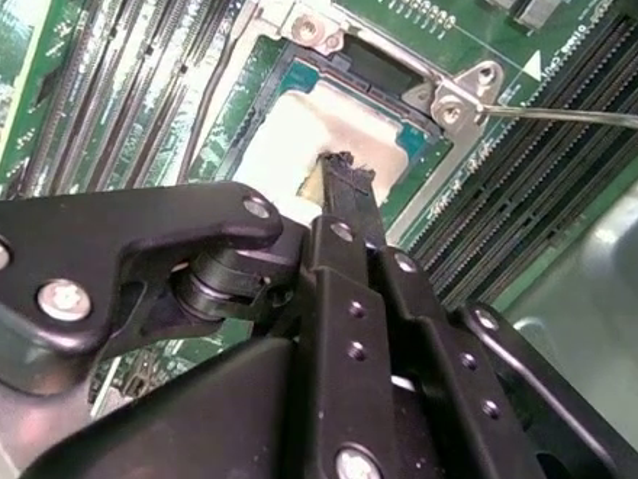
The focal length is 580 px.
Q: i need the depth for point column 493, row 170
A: around 0.176 meters
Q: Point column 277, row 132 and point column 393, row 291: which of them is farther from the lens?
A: point column 277, row 132
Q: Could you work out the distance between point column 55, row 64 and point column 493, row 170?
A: around 0.127 meters
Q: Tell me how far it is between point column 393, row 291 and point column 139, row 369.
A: around 0.139 meters
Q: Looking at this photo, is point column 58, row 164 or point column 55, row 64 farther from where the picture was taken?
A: point column 58, row 164
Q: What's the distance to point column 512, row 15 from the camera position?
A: around 0.151 meters
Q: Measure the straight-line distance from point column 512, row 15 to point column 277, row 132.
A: around 0.070 meters
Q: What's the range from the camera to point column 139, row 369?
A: around 0.219 meters
